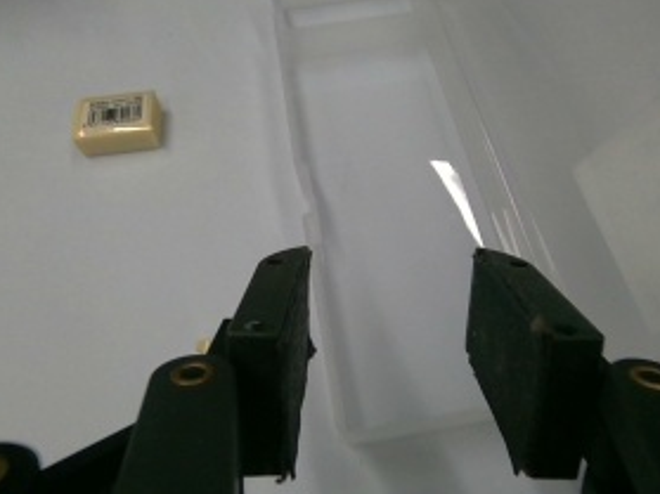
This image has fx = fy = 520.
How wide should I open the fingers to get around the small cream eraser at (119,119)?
Approximately 1.4 inches.

